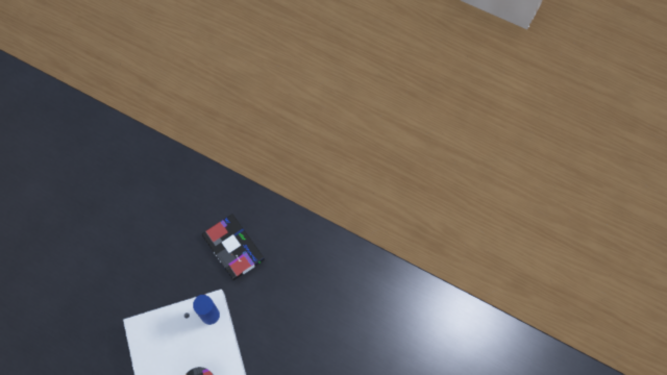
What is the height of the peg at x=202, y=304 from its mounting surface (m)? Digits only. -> 0.045
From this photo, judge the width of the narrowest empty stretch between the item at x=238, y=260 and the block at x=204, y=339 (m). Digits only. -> 0.016
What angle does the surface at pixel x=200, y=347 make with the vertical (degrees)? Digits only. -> 90
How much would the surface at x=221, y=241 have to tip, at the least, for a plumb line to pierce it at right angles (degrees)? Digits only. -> 0
